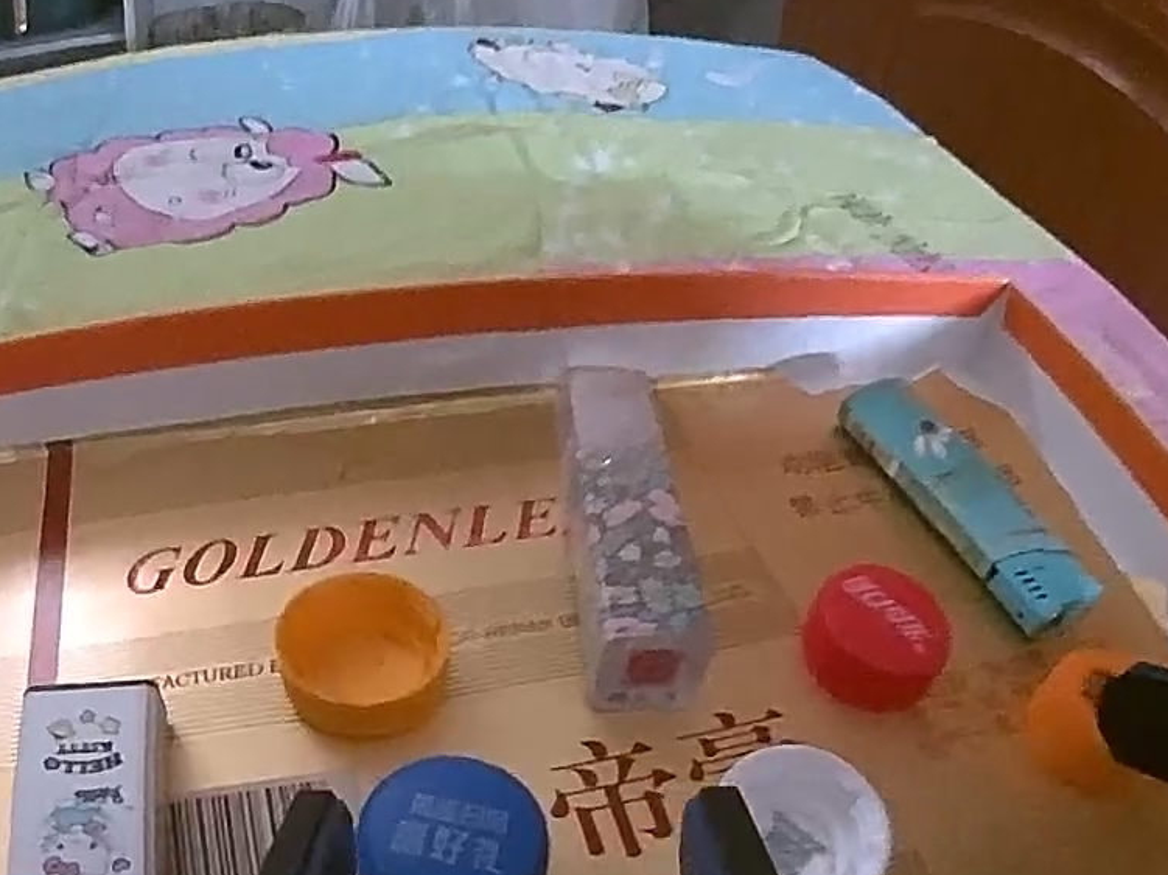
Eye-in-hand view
After rotating the image 180 degrees, is the floral lighter at (629, 547) on the right or left of the white Hello Kitty lighter at (89, 850)? Answer: Left
Would the horizontal pixel coordinate of the centre be smaller than that of the teal lighter at (968, 507)? Answer: Yes
After mirroring the image left-to-right, would the white Hello Kitty lighter at (89, 850) sit to the left or right of the floral lighter at (629, 547)? Answer: Right
Suppose the image is rotated 180 degrees. Which of the white cap at (823, 830) or the upturned orange cap at (361, 650) would end up nearer the top edge? Answer: The white cap
If a function returns true when its first argument is farther from the camera, does `check(the white Hello Kitty lighter at (89, 850), the teal lighter at (968, 507))` return true? Answer: No
